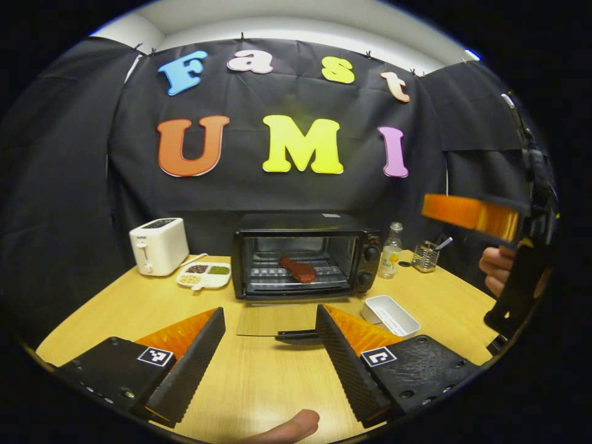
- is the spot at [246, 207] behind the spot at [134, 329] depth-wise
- Yes.
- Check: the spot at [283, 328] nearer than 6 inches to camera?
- No.
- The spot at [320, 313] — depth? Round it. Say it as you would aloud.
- Five inches.
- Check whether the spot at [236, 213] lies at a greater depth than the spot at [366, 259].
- Yes.
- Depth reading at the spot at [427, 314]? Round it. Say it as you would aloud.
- Fourteen inches.
